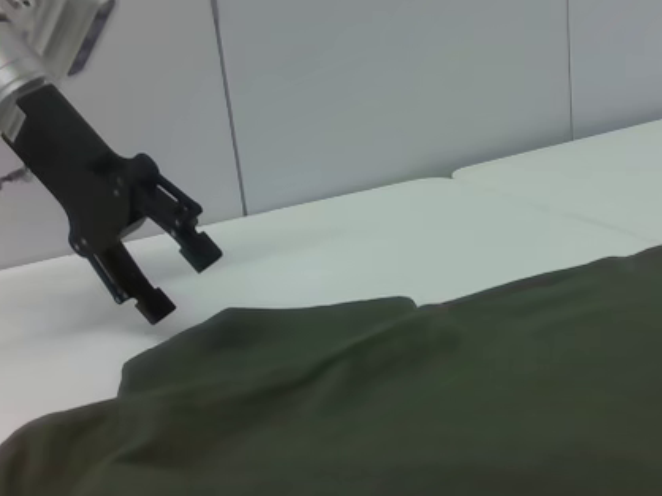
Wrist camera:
Input: Report the depth difference of the pale panelled wall at (388,18) with respect to the spot at pixel (455,346). [centimetres]
Output: about 36.7 cm
Input: does the spot at pixel (428,106) sit closer to the lens than the spot at pixel (5,439) does
Output: no
Input: Which of these is closer to the viewer: the spot at pixel (306,21) or the spot at pixel (205,281)?
Output: the spot at pixel (205,281)
